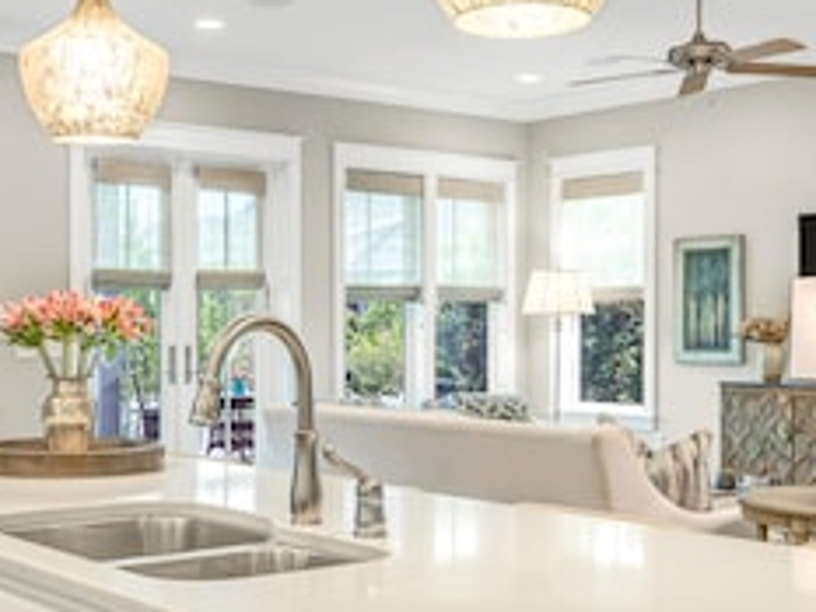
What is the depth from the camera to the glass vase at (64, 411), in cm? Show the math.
Opposite edges: (68, 376), (67, 455)
Physical span across the line of sight ~ 18.5 cm
Span in pixels = sqrt((68 - 67)**2 + (455 - 376)**2) = 79 px
Focal length ~ 1300 px
Distance = focal length * physical span / span in pixels = 1300 * 18.5 / 79 = 304.4 cm
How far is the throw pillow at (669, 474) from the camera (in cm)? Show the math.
Opposite edges: (696, 430), (695, 511)
Physical span across the line of sight ~ 28.4 cm
Span in pixels = sqrt((696 - 695)**2 + (511 - 430)**2) = 81 px
Distance = focal length * physical span / span in pixels = 1300 * 28.4 / 81 = 455.8 cm
